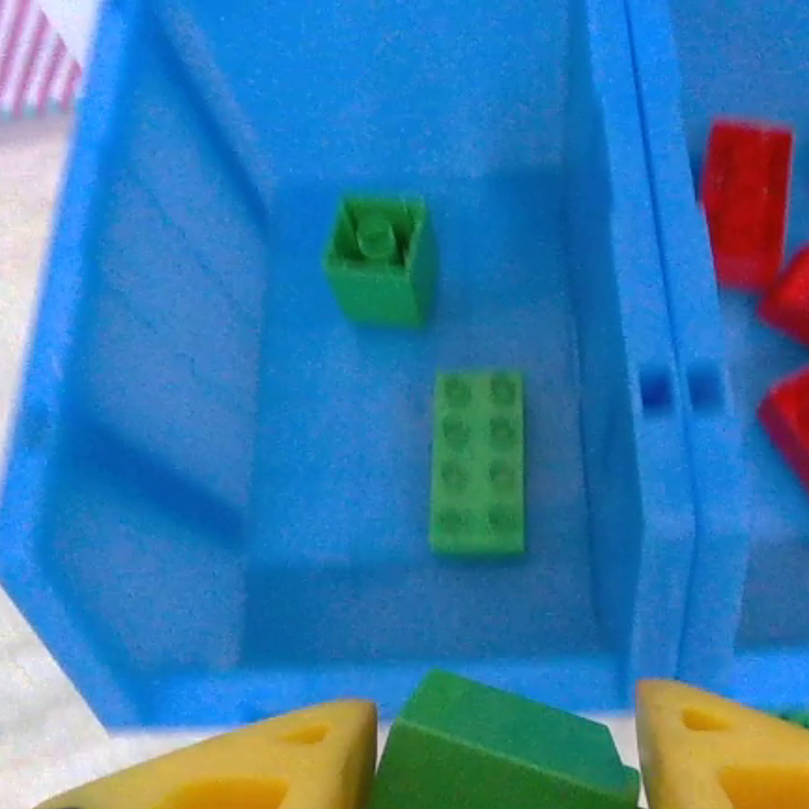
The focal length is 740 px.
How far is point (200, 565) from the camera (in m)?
0.23
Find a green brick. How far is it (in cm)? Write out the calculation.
Position in the image: (477, 468)
Edge pixels: (477, 372), (477, 553)
Apparent size = 553 − 372 = 181 px
Actual size ≈ 6.4 cm
Depth = focal length × actual size ÷ apparent size = 740 × 6.4 ÷ 181 = 26.2 cm
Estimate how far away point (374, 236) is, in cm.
26.3
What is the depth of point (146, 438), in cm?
20.1
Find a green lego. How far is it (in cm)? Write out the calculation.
Position in the image: (503, 794)
Edge pixels: (374, 783), (638, 783)
Apparent size = 638 − 374 = 264 px
Actual size ≈ 2.8 cm
Depth = focal length × actual size ÷ apparent size = 740 × 2.8 ÷ 264 = 7.8 cm
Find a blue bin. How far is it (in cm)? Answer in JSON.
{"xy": [212, 550], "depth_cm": 23.5}
